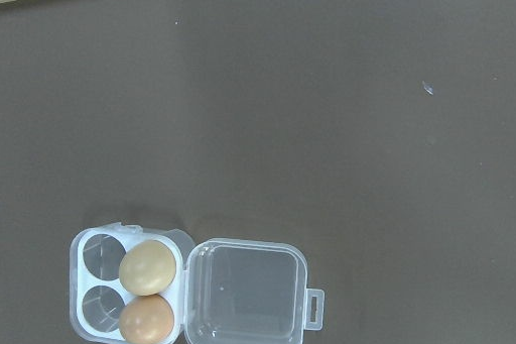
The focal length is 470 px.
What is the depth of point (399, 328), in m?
0.404
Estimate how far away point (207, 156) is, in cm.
41.1
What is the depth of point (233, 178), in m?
0.410
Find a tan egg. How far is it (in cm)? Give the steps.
Location: (149, 266)
Edges: (127, 289), (168, 248)
Span in the image = sqrt((168 - 127)**2 + (289 - 248)**2) = 58 px
Physical span ~ 4.4 cm
Depth = focal length * physical span / span in the image = 470 * 4.4 / 58 = 35.7 cm
